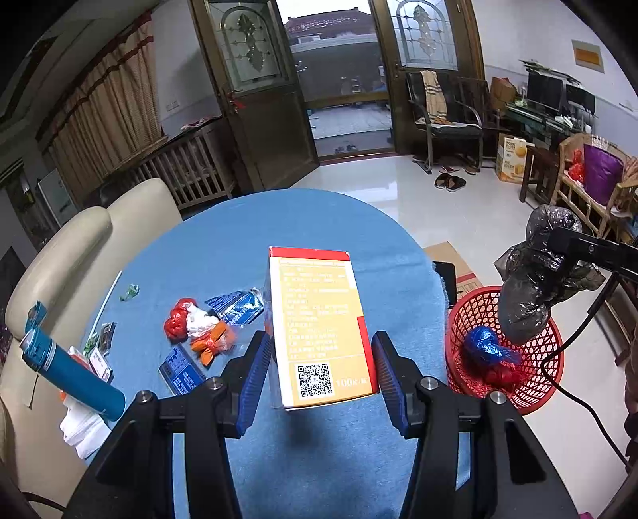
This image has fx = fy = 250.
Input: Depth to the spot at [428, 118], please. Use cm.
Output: Around 161.2 cm.
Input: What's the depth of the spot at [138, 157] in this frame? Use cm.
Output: Approximately 168.2 cm.
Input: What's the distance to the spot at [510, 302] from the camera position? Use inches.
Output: Looks like 6.2 in.
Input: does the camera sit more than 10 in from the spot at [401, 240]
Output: yes
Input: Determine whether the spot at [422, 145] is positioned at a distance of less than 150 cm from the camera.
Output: no
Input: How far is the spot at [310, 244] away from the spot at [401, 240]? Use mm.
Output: Roughly 183 mm.
